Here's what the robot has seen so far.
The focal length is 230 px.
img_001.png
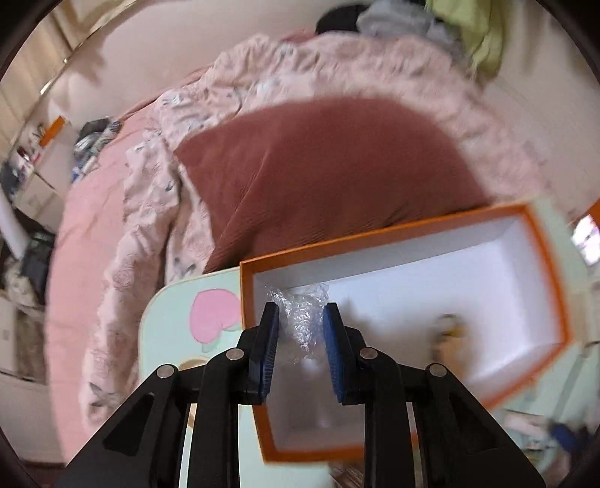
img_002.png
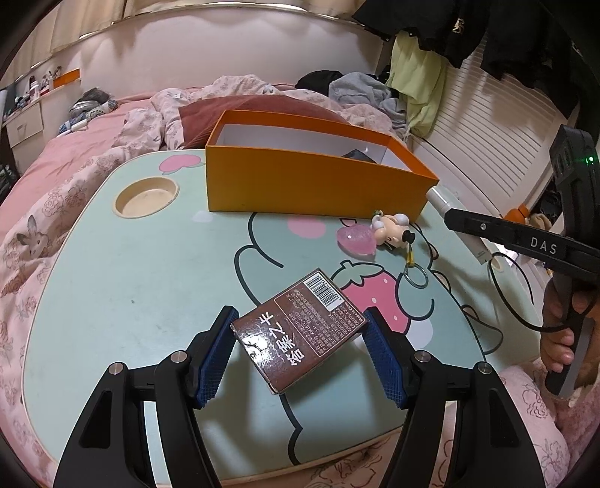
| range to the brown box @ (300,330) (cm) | 10.2 |
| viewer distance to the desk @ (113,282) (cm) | 13.5 |
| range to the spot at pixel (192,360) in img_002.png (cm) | 7.2 |
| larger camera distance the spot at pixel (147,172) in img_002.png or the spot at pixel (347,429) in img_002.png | spot at pixel (147,172) in img_002.png |
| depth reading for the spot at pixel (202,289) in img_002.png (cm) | 15.2 |
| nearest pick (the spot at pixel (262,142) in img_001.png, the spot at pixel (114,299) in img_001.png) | spot at pixel (262,142) in img_001.png |
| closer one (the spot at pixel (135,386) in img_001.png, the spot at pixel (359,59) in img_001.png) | spot at pixel (135,386) in img_001.png |
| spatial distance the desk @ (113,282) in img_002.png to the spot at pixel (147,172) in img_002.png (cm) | 17.2 |
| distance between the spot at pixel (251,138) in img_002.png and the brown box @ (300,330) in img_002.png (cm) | 26.0 |
